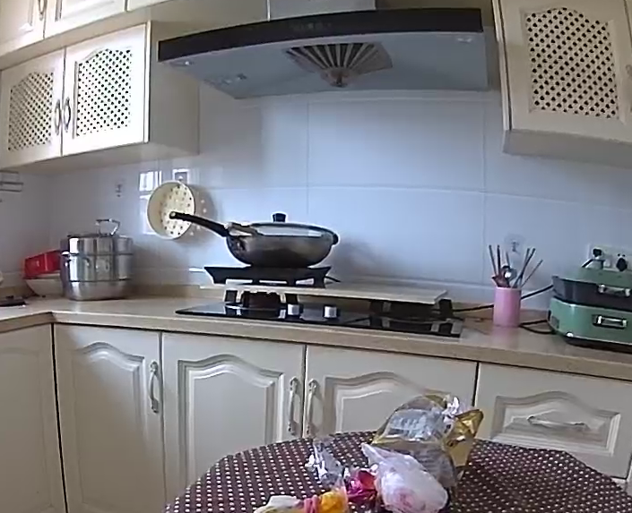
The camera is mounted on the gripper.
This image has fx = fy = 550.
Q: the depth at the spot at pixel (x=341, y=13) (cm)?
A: 134.0
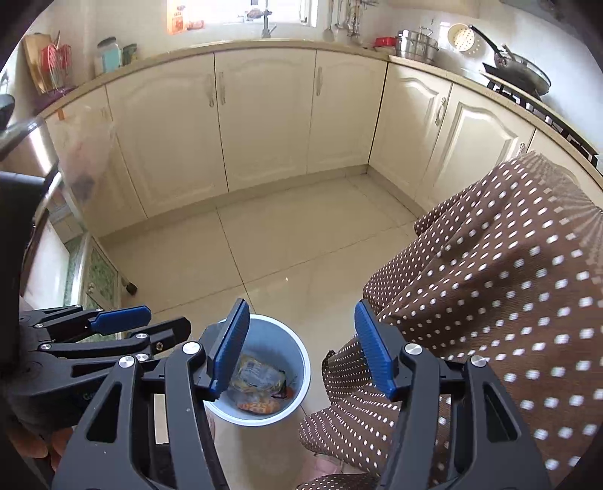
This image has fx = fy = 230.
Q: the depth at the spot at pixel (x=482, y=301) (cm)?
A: 10.0
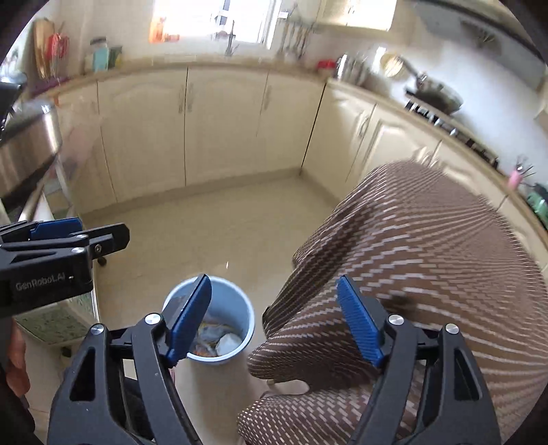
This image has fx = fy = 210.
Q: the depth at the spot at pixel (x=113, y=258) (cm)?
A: 78.2
